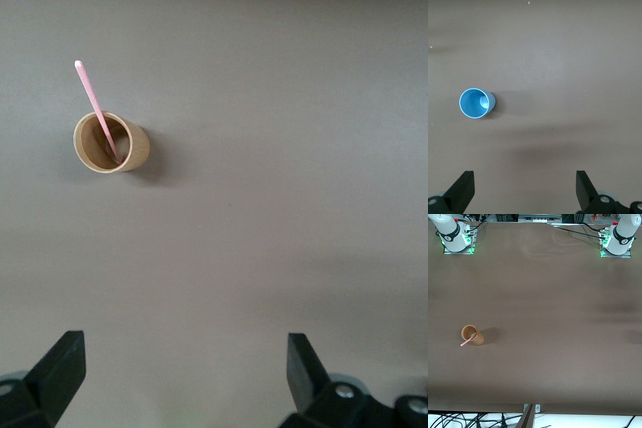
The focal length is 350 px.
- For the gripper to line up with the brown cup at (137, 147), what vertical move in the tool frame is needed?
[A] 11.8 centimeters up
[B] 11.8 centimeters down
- [A] 11.8 centimeters up
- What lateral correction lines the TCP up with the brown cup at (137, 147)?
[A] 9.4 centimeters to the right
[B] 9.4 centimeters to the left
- [B] 9.4 centimeters to the left
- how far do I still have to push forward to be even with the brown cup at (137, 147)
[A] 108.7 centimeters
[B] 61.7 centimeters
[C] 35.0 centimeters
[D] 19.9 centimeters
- [C] 35.0 centimeters
